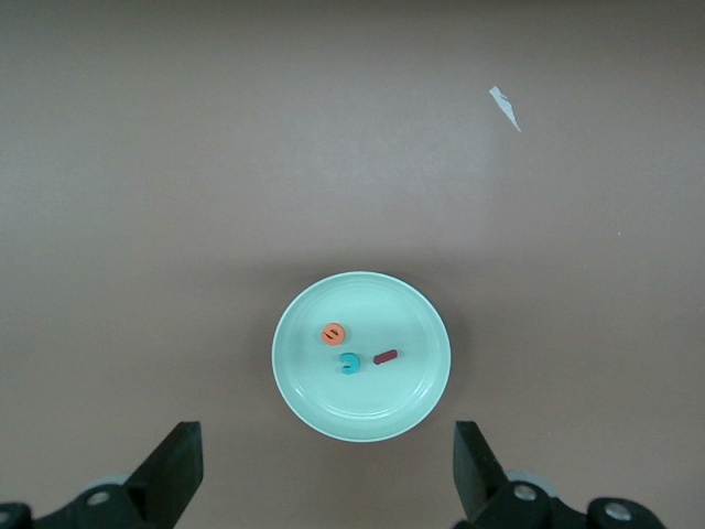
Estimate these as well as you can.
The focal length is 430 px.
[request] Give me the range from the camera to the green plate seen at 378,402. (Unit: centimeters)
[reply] The green plate seen at 378,402 sits about 49.8 centimeters away.
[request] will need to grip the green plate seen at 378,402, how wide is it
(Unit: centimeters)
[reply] roughly 19.6 centimeters
